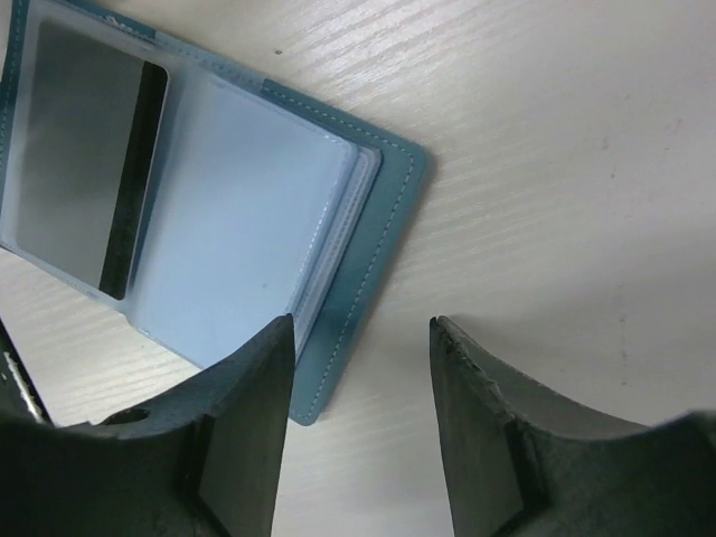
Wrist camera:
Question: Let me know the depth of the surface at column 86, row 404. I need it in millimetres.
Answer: 213

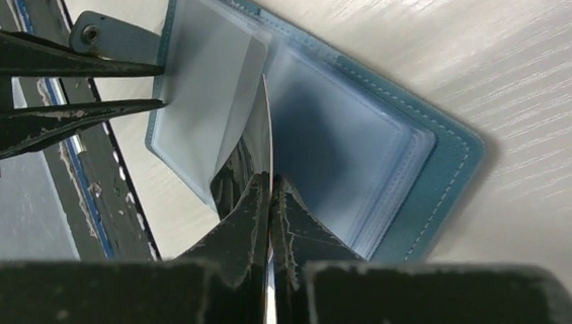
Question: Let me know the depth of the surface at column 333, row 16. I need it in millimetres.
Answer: 154

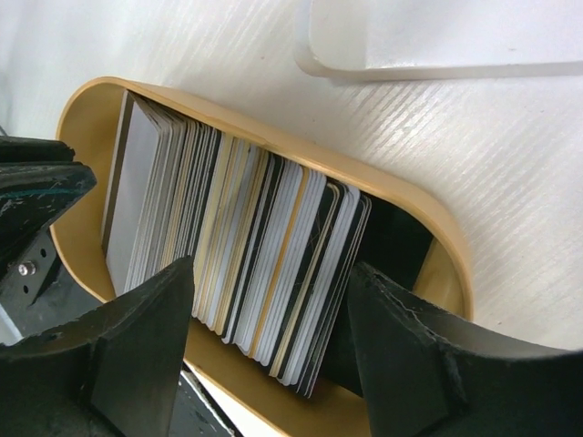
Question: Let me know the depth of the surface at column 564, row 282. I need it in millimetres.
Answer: 139

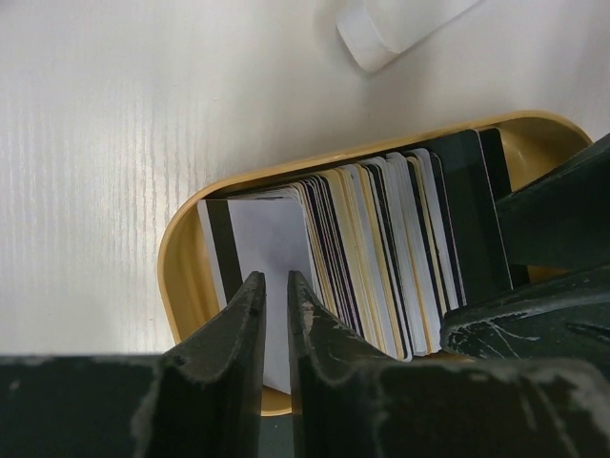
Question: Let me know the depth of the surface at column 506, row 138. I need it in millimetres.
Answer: 203

